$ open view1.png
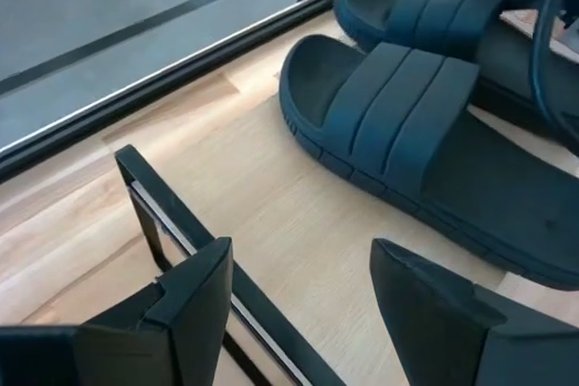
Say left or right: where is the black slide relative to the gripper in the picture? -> right
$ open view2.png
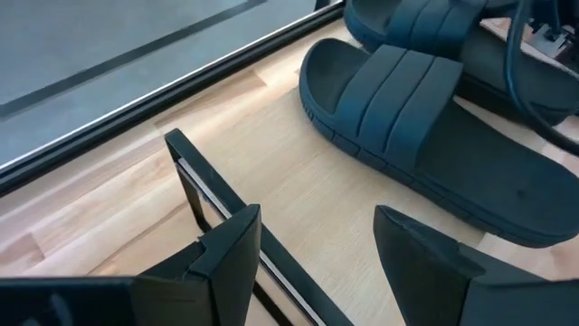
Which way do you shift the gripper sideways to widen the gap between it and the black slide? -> left
